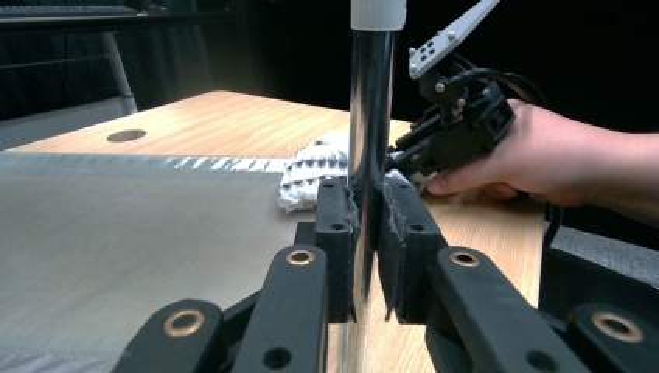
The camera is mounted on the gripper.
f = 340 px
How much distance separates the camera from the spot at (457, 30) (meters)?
Approximately 0.241 meters.
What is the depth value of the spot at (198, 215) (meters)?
About 0.305 meters.
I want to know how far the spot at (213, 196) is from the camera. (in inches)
About 13.0 inches from the camera.
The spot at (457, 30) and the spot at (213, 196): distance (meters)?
That's roughly 0.256 meters.
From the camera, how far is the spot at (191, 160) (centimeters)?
About 40.1 centimeters.
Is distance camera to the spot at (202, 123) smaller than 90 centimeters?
Yes
